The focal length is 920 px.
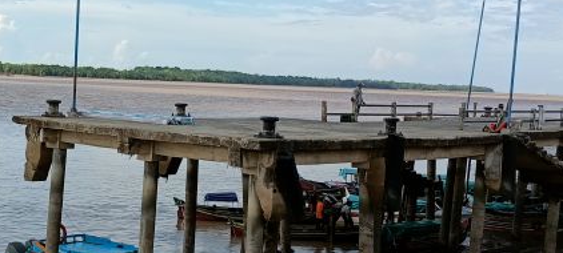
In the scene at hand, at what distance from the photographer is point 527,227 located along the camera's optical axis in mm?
30056

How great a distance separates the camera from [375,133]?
815 inches

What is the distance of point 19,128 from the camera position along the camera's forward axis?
67.5 meters

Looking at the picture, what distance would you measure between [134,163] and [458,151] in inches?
1229

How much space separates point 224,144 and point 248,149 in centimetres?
63

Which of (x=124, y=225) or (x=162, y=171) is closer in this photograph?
(x=162, y=171)

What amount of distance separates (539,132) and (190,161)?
10.5 meters

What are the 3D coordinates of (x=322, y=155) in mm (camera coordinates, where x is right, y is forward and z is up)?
(723, 16838, -526)

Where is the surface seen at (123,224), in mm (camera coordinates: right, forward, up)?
(-5273, 30318, -3268)

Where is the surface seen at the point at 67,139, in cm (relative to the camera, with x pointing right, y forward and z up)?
(-452, 1915, -26)

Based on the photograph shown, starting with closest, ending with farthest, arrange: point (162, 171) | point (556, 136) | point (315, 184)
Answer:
point (162, 171) → point (556, 136) → point (315, 184)

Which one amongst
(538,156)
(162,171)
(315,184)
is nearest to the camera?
(162,171)

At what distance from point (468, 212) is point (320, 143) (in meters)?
17.8

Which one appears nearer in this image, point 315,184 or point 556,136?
point 556,136

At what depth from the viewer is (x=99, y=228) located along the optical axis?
29419mm

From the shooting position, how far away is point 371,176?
18.2 meters

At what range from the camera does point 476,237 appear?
21.7 metres

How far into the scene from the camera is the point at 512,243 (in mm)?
28333

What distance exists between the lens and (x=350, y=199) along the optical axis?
31445 millimetres

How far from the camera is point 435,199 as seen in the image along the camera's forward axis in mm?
32684

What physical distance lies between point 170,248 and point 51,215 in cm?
803

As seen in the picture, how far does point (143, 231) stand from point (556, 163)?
36.2ft

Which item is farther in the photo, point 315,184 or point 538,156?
point 315,184
